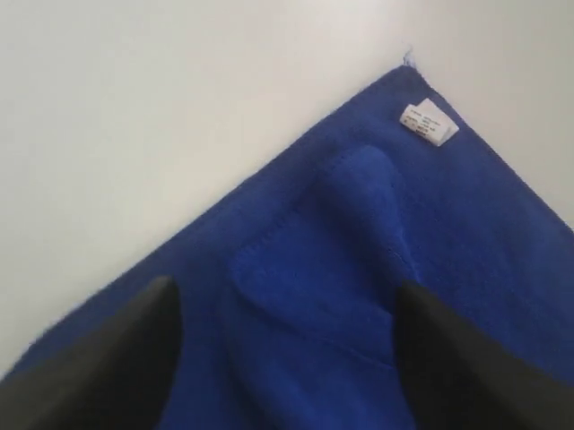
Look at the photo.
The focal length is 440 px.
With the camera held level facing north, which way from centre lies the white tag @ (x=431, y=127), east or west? east
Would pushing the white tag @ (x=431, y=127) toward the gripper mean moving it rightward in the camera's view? no
